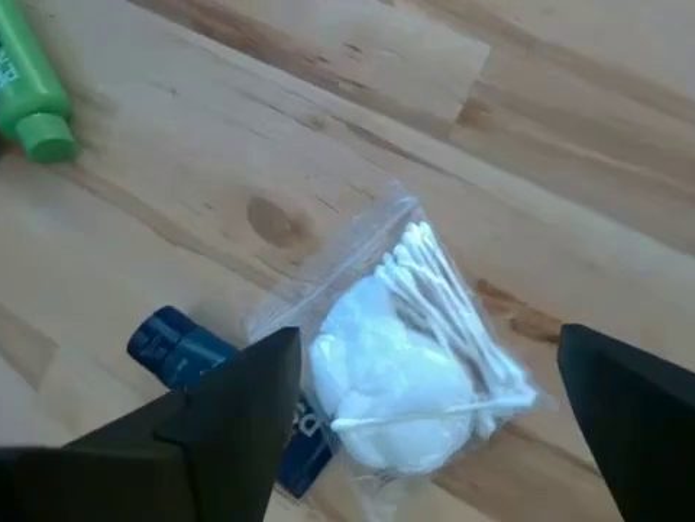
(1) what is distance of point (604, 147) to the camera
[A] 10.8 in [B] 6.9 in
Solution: B
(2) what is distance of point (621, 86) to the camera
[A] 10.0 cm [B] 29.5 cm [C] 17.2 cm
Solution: C
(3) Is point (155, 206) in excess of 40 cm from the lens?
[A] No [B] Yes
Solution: A
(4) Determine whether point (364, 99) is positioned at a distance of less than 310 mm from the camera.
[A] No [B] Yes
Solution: B
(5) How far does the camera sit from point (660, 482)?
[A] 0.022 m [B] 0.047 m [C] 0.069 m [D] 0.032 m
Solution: C
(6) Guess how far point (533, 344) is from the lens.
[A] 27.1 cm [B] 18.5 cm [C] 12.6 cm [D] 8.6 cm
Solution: B
